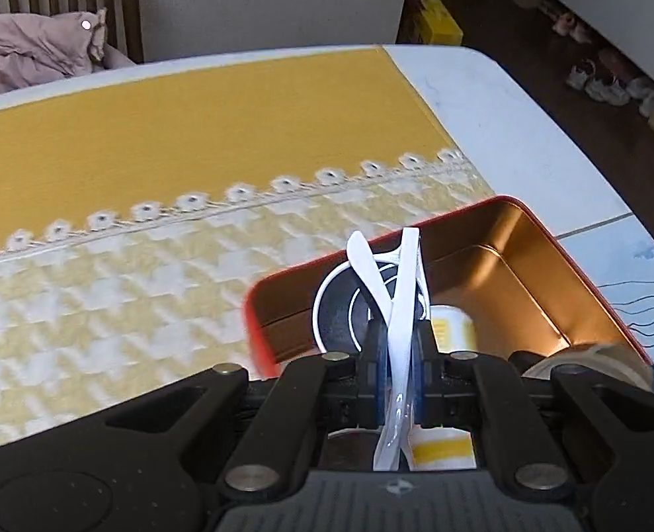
Prompt: Who's farther from the camera here, pixel x=192, y=394 or the red tin at x=541, y=235?
Response: the red tin at x=541, y=235

Prompt: Find the depth of pixel x=578, y=333.
Response: 0.285 m

Prompt: Find the distance between pixel x=407, y=307 and the red tin at x=541, y=235.
Response: 0.182 m

Prompt: how far between pixel x=578, y=333 and pixel x=239, y=205
Response: 0.250 m

Prompt: Please tell me whether pixel x=166, y=85 or pixel x=569, y=328 is farther from the camera.
Response: pixel x=166, y=85

Prompt: How far does pixel x=407, y=307 lie from the point of view of this shot?
Response: 0.142 m

